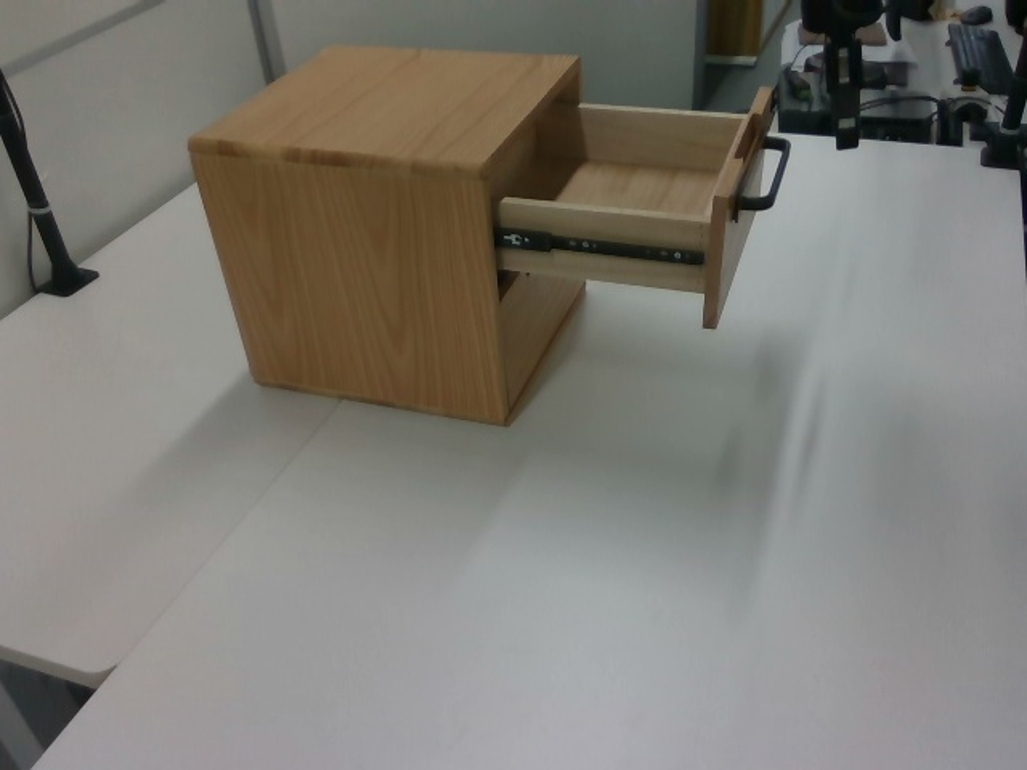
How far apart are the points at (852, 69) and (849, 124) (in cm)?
6.5
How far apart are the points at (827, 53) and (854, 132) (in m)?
0.092
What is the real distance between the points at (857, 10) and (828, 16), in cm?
2.6
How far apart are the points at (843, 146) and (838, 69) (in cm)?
9.4
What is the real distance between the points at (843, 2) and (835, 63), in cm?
5.6
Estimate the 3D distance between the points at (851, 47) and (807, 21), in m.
0.050
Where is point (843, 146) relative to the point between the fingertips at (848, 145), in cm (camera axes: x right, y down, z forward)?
-0.6, 0.3, -0.4
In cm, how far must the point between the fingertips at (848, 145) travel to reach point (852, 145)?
0.8
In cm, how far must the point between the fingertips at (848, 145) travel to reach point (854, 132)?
1.8
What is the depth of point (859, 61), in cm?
96.6
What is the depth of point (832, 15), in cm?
93.2
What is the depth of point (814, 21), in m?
0.947
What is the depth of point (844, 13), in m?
0.928
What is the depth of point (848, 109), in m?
0.983
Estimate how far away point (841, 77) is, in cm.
94.2
